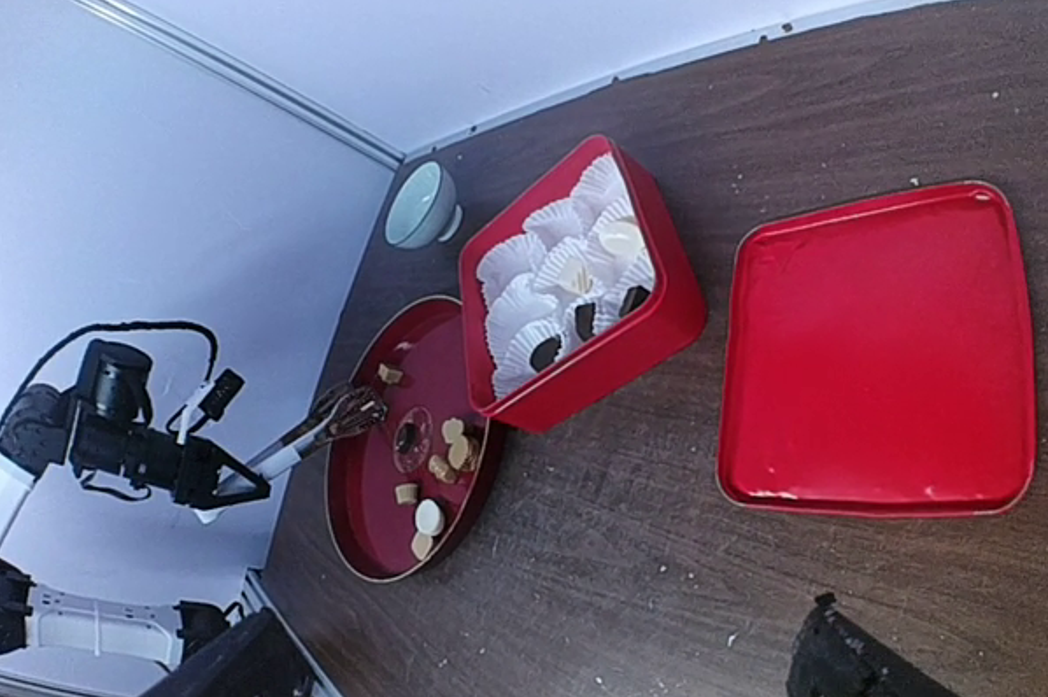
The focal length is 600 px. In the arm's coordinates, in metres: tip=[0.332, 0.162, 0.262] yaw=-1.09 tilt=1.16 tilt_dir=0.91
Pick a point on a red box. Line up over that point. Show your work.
Red box: at (668, 323)
Going straight down, the gripper lands at: (878, 630)
Offset right in the picture ≈ -0.080 m
Offset up in the picture ≈ 0.208 m
Picture right, in the arm's axes = (cos(yaw), sin(yaw)) = (cos(-1.09), sin(-1.09)) = (0.462, -0.887)
Picture up, in the arm's axes = (-sin(yaw), cos(yaw)) = (0.887, 0.462)
Move = offset right × picture right + offset up × picture up = -0.080 × (0.462, -0.887) + 0.208 × (0.887, 0.462) = (0.148, 0.167) m
New position = tip + move = (0.332, 0.162) + (0.148, 0.167) = (0.480, 0.329) m
Length of the move = √(0.148² + 0.167²) = 0.223 m
Lined up to begin with (within 0.02 m)? 0.223 ≥ 0.02, so no
